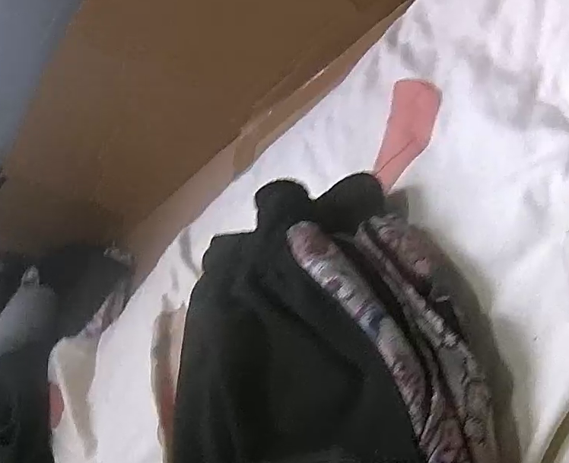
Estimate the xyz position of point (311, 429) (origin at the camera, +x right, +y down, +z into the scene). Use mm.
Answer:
(13, 103, 281)

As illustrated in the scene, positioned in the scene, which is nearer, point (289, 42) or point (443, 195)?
point (443, 195)

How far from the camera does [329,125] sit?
0.421 meters

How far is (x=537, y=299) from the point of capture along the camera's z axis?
0.225m

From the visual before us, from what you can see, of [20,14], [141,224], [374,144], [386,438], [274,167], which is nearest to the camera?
[386,438]

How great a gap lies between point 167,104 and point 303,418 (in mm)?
415

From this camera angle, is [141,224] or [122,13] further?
[141,224]

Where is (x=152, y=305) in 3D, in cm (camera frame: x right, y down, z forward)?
(-13.6, 7.3, 56.8)

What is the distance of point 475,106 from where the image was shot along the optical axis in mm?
300

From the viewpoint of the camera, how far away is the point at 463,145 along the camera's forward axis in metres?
0.298

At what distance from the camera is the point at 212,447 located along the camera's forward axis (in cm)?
32.9

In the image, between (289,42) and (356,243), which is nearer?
(356,243)

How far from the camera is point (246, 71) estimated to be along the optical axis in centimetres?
53.7

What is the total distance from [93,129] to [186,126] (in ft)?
0.401

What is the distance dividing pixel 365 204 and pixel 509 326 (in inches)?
4.26

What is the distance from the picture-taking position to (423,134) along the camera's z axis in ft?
1.082

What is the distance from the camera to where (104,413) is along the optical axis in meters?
0.596

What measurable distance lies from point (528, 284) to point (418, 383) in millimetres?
70

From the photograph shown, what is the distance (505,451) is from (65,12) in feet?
1.928

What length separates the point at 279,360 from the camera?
31.0 centimetres

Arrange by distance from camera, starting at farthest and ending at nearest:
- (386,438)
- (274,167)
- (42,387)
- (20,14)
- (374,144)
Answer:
(42,387), (20,14), (274,167), (374,144), (386,438)

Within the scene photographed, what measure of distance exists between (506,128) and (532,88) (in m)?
0.027

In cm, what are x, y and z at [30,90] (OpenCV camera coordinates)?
(-31.9, -18.8, 64.6)
